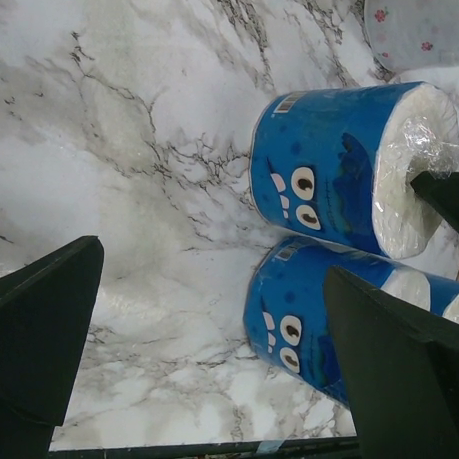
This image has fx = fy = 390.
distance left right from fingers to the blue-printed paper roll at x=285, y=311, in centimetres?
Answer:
Looks like 5.2cm right.
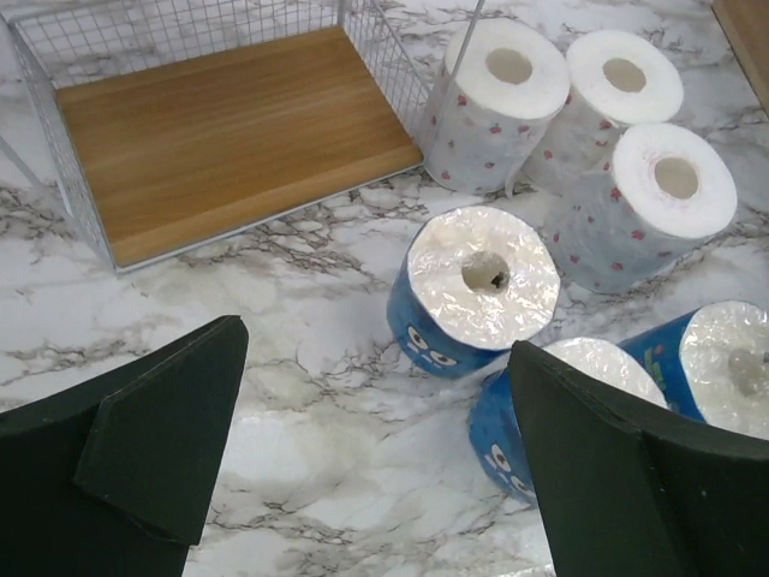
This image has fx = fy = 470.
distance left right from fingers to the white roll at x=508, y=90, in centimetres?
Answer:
Looks like 10.5cm right.
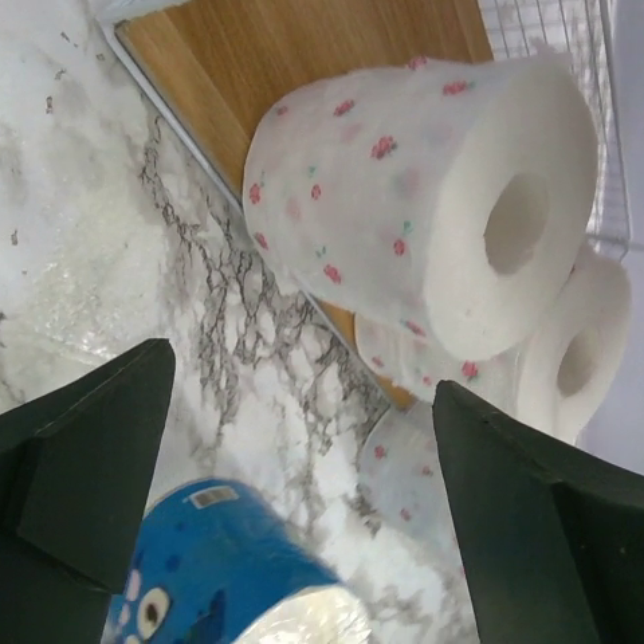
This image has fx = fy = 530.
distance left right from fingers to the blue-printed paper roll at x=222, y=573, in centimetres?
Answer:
Looks like 3.9cm left.
